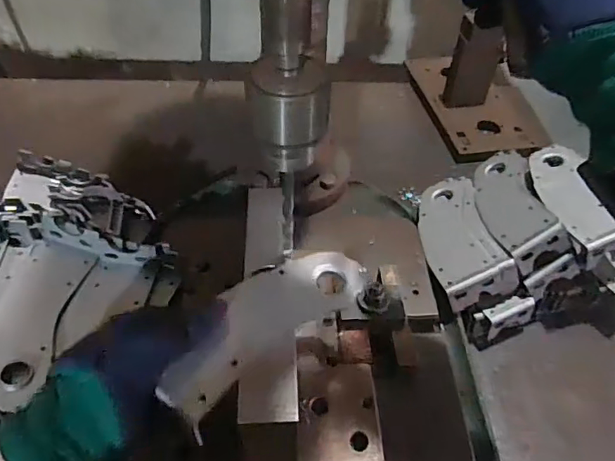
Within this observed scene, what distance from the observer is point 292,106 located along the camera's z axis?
29.7 centimetres

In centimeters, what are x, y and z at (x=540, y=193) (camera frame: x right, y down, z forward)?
(28.0, -4.5, 59.8)

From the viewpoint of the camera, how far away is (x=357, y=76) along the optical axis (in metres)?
1.37

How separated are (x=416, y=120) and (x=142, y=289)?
21.44 inches

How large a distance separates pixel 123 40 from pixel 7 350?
1036mm

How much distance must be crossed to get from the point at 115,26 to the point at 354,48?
61.8 cm

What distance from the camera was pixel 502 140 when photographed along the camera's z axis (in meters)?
0.80

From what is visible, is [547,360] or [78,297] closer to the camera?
[78,297]

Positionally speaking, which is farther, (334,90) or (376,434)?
(334,90)

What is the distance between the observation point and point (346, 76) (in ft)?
4.51

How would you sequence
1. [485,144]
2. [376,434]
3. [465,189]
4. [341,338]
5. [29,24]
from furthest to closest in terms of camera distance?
[29,24]
[485,144]
[465,189]
[341,338]
[376,434]

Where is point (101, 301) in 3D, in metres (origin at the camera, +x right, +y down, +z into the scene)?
(-0.203, 0.069, 0.514)

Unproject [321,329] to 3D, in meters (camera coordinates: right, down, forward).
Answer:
(0.014, 0.093, 0.488)

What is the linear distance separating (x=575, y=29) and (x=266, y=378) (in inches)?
11.18

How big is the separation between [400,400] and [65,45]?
1.27 metres

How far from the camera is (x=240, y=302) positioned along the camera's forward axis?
0.40m

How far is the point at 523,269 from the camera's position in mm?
556

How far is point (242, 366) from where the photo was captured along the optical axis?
362 mm

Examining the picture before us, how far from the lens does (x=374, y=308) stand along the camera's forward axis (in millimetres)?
477

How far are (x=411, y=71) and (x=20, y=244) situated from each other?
732 millimetres

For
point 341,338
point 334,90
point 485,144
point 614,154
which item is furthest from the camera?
point 334,90

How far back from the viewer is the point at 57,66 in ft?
4.43

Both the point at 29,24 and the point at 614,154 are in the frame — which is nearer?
the point at 614,154
